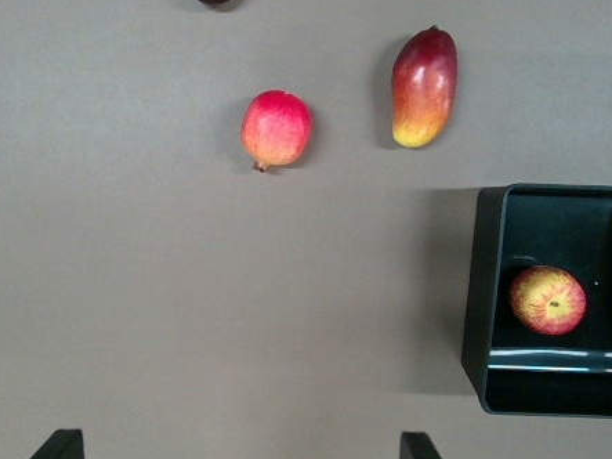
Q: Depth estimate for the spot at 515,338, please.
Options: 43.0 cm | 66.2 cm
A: 66.2 cm
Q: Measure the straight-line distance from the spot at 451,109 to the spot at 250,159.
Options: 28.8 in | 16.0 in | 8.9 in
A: 8.9 in
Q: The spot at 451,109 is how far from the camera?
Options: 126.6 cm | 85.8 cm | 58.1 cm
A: 58.1 cm
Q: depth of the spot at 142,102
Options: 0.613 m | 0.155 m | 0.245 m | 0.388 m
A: 0.613 m
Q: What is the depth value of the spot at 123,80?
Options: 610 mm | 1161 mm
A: 610 mm
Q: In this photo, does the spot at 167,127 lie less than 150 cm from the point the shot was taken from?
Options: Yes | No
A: Yes
